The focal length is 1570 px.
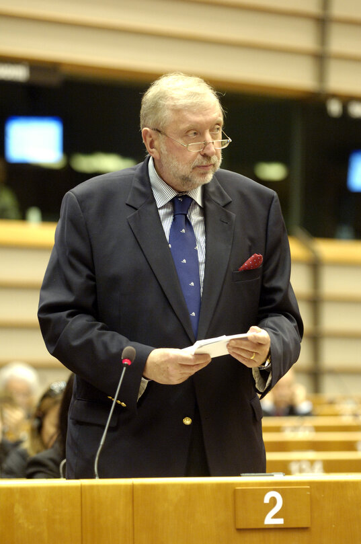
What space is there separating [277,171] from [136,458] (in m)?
15.2

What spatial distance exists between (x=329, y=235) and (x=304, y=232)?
49 centimetres

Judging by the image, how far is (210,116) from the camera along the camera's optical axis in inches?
169

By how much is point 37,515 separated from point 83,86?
1431cm

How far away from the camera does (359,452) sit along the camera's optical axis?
909cm

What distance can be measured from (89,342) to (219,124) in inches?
31.2

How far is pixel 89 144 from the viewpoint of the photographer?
17.5 m

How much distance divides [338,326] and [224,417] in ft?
48.6

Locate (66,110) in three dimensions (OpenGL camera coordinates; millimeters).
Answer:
(-1255, 1771, -17234)

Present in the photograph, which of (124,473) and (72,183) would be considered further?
(72,183)

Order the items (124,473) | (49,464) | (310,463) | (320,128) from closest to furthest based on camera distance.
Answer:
1. (124,473)
2. (49,464)
3. (310,463)
4. (320,128)

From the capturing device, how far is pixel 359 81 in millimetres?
18312

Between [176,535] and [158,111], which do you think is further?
[158,111]

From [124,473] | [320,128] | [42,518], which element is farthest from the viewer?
[320,128]

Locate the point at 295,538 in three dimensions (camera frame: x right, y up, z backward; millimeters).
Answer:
(241, -558, -3293)

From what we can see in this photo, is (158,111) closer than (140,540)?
No

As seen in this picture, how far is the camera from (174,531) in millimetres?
3234

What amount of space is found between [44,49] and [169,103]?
36.9ft

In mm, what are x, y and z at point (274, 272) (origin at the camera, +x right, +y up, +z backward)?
(269, -2, -4488)

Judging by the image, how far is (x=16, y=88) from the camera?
16.7 metres

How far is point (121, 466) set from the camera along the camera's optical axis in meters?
4.05

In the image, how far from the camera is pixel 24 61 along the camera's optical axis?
15445 mm

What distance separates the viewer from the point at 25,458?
280 inches
